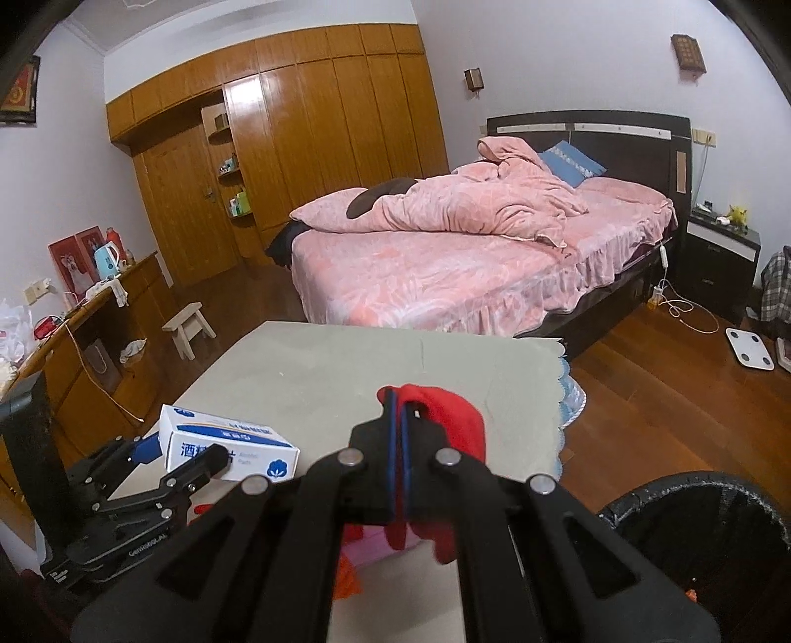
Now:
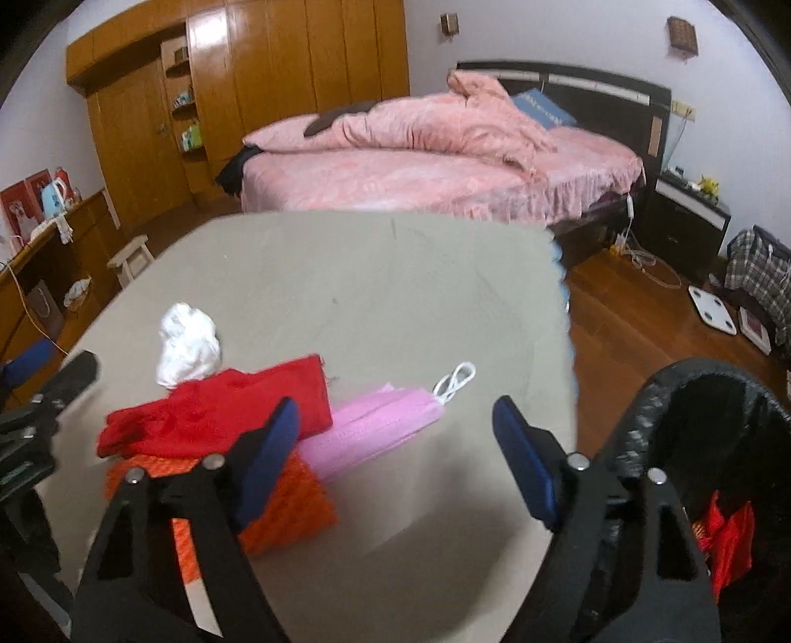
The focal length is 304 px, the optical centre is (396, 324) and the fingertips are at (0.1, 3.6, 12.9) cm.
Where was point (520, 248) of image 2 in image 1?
[531, 373]
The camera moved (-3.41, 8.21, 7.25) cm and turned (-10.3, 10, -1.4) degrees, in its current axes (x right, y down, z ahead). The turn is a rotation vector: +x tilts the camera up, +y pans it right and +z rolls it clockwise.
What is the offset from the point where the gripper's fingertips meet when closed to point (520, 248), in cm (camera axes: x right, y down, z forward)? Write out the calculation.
Same point in image 1: (531, 373)
Lens distortion: too large to triangulate
Depth by eye ≈ 31.4 cm
Right of the camera ≈ 13.9 cm
Down from the camera ≈ -8.6 cm
Offset = (right, down, depth) − fingertips = (13.9, -8.6, 31.4) − (0.1, 3.6, 12.9) = (13.8, -12.2, 18.5) cm
Between the fingers? no
